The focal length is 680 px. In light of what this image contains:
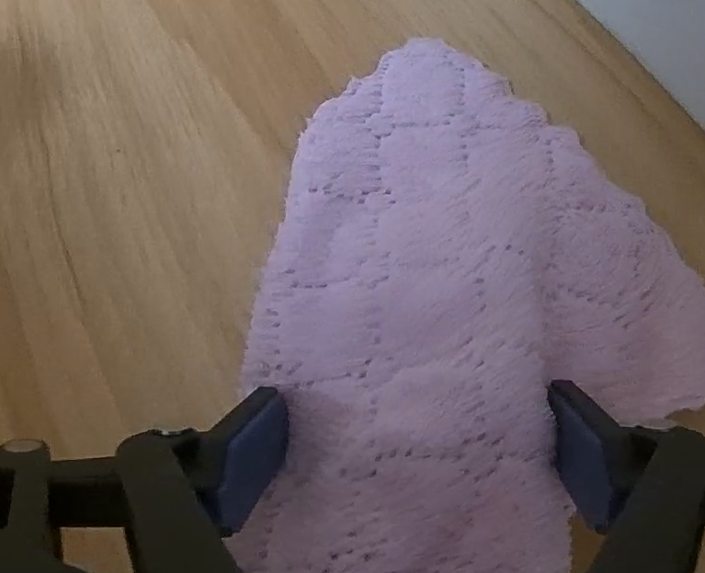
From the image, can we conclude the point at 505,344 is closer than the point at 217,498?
No

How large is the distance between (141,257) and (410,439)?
0.381 ft

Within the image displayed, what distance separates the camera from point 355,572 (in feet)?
0.419

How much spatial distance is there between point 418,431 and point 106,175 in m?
0.150

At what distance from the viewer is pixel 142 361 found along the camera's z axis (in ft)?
0.639

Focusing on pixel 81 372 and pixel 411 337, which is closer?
pixel 411 337

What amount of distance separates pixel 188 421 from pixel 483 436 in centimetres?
9.1

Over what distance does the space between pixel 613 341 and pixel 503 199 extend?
43mm

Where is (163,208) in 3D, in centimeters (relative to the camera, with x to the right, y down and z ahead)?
(-6.2, -2.5, 21.7)

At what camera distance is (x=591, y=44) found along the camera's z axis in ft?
0.780

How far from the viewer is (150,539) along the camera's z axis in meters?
0.068

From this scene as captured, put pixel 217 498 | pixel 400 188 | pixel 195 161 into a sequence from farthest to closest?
pixel 195 161, pixel 400 188, pixel 217 498

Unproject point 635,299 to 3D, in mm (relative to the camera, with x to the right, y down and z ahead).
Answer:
(68, 4, 154)

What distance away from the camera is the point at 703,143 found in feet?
0.706

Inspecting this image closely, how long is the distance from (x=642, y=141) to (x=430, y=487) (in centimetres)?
15.1

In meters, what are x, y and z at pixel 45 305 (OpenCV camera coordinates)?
(-0.099, 0.007, 0.205)

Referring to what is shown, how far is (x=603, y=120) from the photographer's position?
222mm

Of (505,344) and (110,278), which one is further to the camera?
(110,278)

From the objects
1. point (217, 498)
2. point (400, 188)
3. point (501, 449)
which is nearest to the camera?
point (217, 498)

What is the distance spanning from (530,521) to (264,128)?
0.158 metres

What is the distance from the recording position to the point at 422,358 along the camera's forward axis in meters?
0.142

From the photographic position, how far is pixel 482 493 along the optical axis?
128 mm

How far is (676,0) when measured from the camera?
19.4 cm
